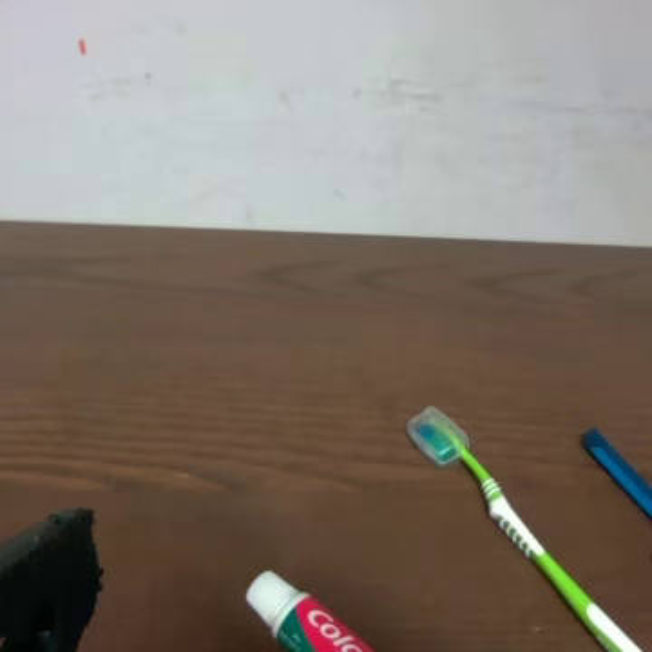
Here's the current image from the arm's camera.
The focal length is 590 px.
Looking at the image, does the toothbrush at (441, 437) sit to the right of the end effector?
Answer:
Yes.
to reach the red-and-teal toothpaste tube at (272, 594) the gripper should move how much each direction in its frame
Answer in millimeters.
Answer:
39 mm to the left, 137 mm down and 100 mm forward to reach the red-and-teal toothpaste tube at (272, 594).
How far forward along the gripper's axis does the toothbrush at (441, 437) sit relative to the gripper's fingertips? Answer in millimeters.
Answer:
Close to 213 mm.
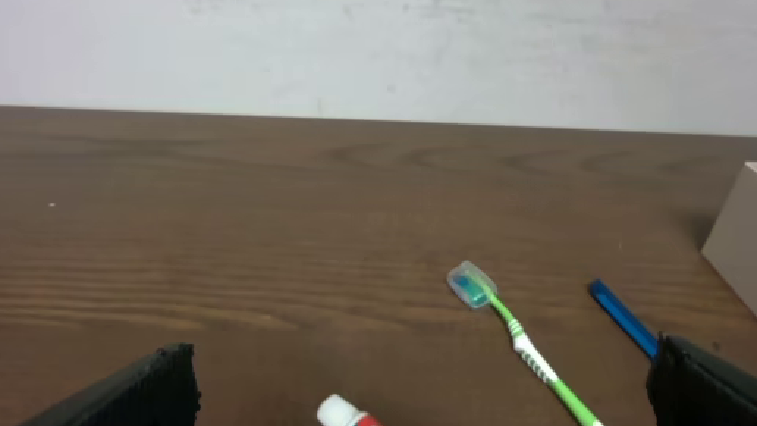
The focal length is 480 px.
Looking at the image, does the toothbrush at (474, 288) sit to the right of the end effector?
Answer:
Yes.
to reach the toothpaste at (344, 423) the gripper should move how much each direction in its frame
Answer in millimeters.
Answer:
35 mm to the left, 137 mm down and 94 mm forward to reach the toothpaste at (344, 423).
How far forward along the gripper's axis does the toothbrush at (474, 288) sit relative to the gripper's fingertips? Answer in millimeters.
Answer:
Close to 211 mm.
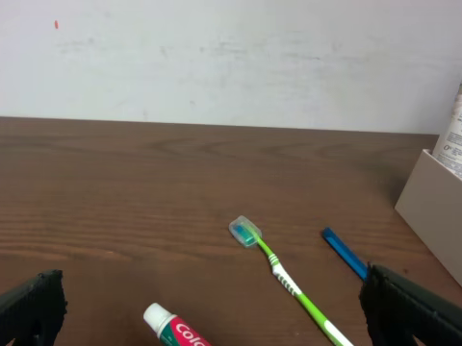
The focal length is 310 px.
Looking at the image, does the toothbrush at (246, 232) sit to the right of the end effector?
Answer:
Yes.
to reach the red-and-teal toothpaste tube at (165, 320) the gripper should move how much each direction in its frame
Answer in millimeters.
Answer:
32 mm to the left, 135 mm down and 95 mm forward to reach the red-and-teal toothpaste tube at (165, 320).
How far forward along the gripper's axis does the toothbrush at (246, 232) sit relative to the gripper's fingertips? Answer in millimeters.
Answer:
Close to 213 mm.
